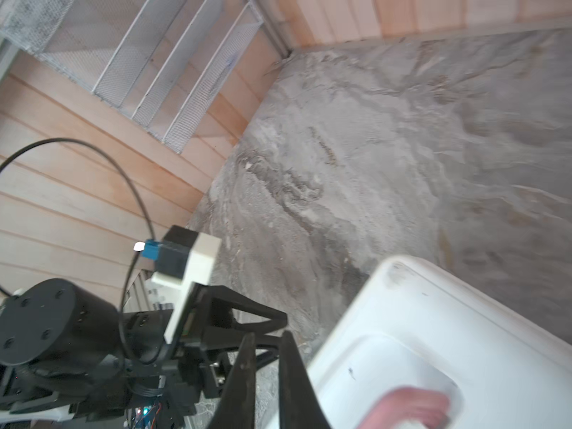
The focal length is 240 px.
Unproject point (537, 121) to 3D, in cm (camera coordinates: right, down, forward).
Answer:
(27.4, -9.6, 29.2)

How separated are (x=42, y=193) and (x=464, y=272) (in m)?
0.756

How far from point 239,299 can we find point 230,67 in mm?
481

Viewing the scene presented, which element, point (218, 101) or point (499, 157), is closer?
point (499, 157)

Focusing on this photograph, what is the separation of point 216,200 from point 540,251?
0.539 m

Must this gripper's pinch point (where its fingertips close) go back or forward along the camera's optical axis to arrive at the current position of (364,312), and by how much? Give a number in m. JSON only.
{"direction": "forward", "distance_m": 0.096}

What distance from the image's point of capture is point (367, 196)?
0.370 metres

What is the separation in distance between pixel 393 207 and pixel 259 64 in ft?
1.847

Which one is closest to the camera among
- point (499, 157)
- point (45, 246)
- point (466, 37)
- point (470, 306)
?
point (470, 306)

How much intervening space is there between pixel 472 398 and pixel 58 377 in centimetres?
29.8

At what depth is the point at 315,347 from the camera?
33.0 cm

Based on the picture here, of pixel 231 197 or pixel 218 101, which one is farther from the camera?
pixel 218 101

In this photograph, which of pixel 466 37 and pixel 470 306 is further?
pixel 466 37

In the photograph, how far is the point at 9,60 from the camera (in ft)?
1.195

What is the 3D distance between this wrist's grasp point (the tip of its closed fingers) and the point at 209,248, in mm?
109

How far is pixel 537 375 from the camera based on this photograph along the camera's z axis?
0.137 meters

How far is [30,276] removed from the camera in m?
0.517

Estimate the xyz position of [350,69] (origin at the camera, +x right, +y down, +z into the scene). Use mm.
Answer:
(127, -272, 491)

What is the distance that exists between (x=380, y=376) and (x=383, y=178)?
260 millimetres

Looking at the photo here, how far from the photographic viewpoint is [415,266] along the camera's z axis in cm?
18.7

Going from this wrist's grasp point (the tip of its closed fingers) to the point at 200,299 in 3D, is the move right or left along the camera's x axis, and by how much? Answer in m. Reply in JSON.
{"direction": "left", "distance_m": 0.075}

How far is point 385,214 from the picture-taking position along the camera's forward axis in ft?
1.135

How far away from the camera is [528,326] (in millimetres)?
147

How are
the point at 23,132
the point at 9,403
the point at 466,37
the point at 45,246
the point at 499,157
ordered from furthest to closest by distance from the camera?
the point at 45,246, the point at 23,132, the point at 466,37, the point at 499,157, the point at 9,403

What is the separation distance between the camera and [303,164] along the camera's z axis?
1.531ft

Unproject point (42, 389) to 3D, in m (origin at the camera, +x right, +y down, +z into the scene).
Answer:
(-0.213, 0.144, 0.191)

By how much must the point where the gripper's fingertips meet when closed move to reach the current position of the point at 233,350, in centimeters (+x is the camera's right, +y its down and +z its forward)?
(-3.5, 6.0, 11.0)
